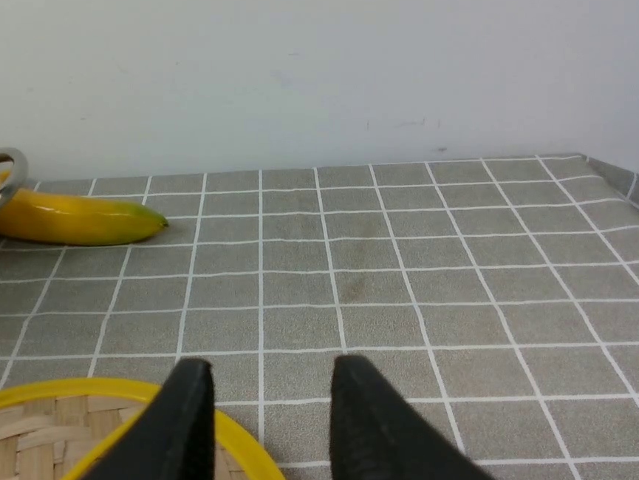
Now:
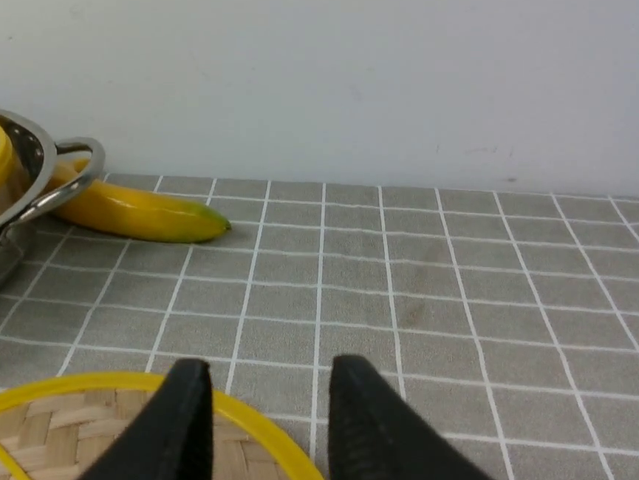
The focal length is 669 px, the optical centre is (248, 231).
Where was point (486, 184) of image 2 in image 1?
[418, 156]
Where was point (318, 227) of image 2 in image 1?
[257, 214]
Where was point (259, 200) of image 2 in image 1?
[196, 194]
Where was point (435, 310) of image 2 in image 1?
[375, 282]
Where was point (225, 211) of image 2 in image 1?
[162, 208]
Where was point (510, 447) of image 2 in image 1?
[454, 406]
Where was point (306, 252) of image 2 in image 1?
[246, 240]
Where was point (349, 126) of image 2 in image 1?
[278, 112]
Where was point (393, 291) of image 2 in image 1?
[333, 268]
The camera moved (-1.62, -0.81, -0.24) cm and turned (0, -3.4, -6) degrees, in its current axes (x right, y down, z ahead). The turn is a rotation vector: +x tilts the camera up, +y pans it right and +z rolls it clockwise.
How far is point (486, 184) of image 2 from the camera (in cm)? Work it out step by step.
In image 1: (418, 156)
Lens distortion: small
Without the rotation = (418, 156) rotated by (0, 3.4, 6) degrees = (468, 175)
Shift in x = 468 - 486 = -18 px
Pixels from centre = 468 - 248 = 220 px
Depth = (focal length × move right - pixels from centre × move ahead) / shift = (669 × (-1.62) - 220 × (-0.24)) / (-18) = (-1083.78 - (-52.8)) / (-18) = -1030.98 / (-18) = 57.3 cm
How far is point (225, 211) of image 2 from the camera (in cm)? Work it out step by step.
In image 1: (162, 208)
Lens distortion: small
Without the rotation = (162, 208) rotated by (0, 3.4, 6) degrees = (205, 201)
Shift in x = 205 - 225 = -20 px
Pixels from centre = 205 - 248 = -43 px
Depth = (focal length × move right - pixels from centre × move ahead) / shift = (669 × (-1.62) - (-43) × (-0.24)) / (-20) = (-1083.78 - 10.32) / (-20) = -1094.1 / (-20) = 54.7 cm
